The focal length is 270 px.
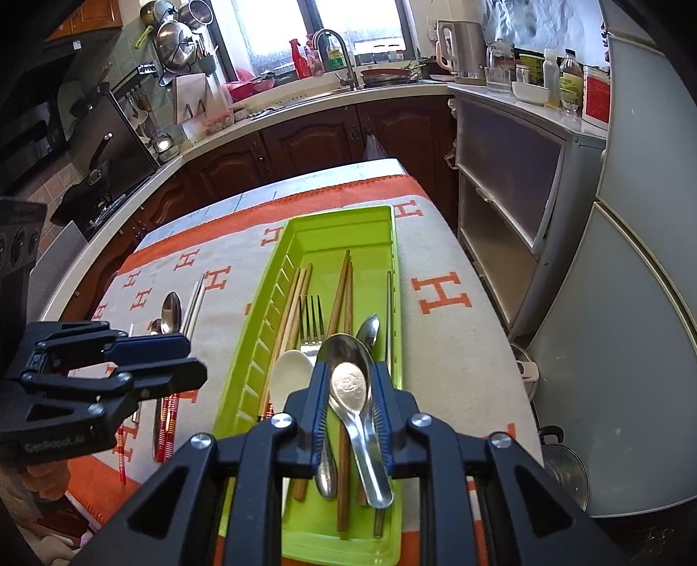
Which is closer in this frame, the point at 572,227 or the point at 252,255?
the point at 252,255

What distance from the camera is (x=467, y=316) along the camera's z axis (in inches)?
8.30

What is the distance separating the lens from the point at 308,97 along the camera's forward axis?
3.546 feet

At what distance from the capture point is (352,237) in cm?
29.0

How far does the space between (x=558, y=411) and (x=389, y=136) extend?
3.458 ft

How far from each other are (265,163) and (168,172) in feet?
1.259

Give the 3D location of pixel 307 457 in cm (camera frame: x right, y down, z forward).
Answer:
(-1.2, 4.7, 6.8)

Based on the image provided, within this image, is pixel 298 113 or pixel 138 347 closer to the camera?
pixel 138 347

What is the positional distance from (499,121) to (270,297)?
2.399 feet

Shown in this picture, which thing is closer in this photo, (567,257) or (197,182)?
(567,257)

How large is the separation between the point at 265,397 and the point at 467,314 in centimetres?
17.9

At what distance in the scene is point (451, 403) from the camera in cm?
16.7

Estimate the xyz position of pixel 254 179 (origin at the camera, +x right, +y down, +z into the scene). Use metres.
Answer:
(-0.380, -0.484, 0.943)

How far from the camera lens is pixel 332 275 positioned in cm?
27.4

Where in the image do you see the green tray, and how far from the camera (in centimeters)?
[245, 383], 17.7 centimeters

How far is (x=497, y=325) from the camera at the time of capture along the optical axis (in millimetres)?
206

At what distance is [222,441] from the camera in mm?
72

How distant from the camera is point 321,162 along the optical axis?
921 mm
